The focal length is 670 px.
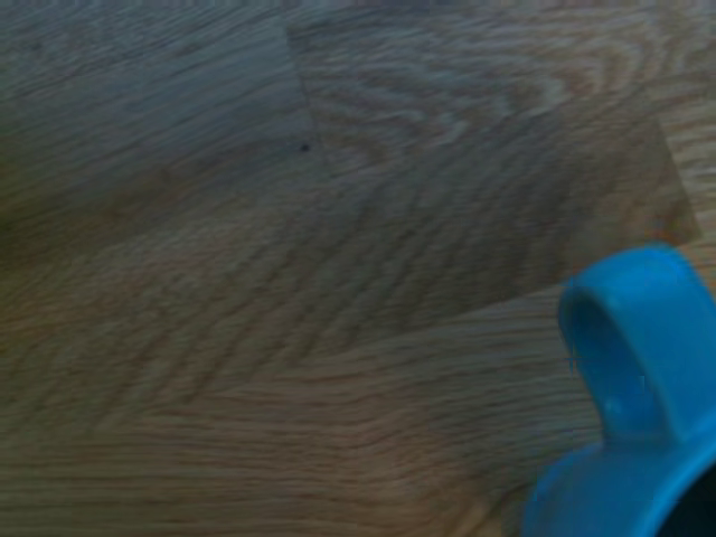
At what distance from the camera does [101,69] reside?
20.5cm

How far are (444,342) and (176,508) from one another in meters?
0.09

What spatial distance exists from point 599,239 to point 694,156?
0.04 meters

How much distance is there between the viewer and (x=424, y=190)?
20.2cm

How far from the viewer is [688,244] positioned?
201 mm

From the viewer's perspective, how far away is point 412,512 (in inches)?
7.50

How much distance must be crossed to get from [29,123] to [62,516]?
115 millimetres

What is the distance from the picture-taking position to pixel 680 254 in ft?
0.66

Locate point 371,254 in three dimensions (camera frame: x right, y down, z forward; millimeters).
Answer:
(1, -5, 200)

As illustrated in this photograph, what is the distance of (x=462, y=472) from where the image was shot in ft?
0.63

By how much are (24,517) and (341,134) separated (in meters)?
0.14

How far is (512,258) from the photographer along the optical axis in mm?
200

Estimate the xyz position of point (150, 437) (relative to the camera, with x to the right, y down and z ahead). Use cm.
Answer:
(-6.2, 4.7, 19.2)

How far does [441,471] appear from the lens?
0.19 meters

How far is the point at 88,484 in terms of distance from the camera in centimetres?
19.0

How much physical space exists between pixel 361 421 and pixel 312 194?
69 mm

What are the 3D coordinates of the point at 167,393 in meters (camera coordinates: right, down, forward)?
(-0.058, 0.035, 0.194)

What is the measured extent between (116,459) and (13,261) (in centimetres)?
6.5
